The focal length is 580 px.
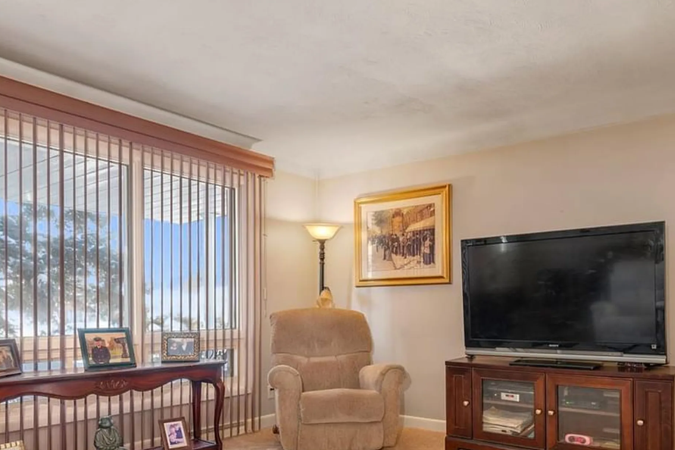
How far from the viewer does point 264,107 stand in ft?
13.5

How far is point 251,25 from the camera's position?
9.84 ft

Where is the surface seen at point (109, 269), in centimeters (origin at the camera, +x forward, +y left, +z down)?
(375, 147, 31)

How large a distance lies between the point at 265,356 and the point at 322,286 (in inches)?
32.7

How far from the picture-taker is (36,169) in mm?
3481

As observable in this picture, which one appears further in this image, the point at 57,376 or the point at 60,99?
the point at 60,99

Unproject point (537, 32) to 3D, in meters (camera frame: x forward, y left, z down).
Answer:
(3.05, -0.99, -0.92)

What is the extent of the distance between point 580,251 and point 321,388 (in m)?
2.05

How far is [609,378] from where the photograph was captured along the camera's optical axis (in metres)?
3.33

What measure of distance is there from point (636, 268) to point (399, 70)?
74.3 inches

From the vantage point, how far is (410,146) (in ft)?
16.2

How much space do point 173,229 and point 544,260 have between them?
2601 millimetres

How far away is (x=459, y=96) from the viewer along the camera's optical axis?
12.8 feet

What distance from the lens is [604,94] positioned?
3.87 metres

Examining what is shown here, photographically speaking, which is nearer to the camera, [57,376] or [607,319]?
[57,376]

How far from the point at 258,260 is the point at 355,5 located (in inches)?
96.4

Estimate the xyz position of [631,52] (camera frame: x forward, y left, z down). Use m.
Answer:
(3.26, -1.56, -0.89)

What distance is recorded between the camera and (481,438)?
12.4 ft

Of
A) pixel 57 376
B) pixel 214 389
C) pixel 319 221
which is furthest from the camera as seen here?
pixel 319 221

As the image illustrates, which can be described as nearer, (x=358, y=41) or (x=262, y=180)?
(x=358, y=41)

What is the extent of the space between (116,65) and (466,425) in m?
3.14

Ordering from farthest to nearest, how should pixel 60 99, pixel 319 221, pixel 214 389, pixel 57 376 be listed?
1. pixel 319 221
2. pixel 214 389
3. pixel 60 99
4. pixel 57 376

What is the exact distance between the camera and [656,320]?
3500 millimetres
